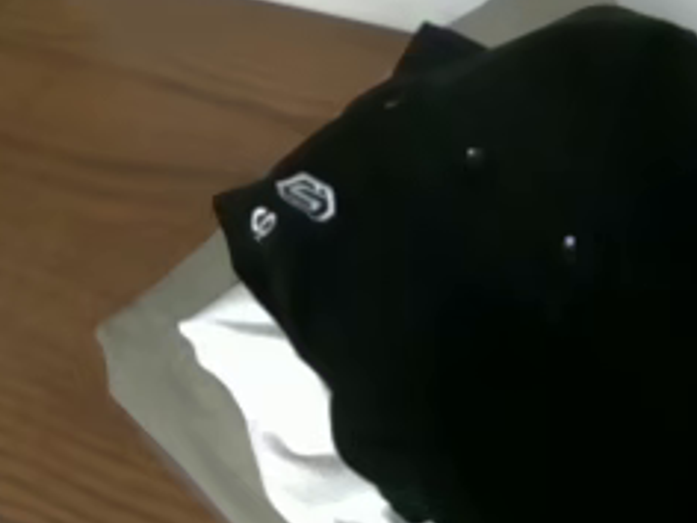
The spot at 54,421 sits 47.0cm from the camera.
The spot at 290,406 sits 34.1cm from the camera.
The spot at 435,305 sits 31.4cm from the camera.
The spot at 586,166 sits 31.8cm from the camera.
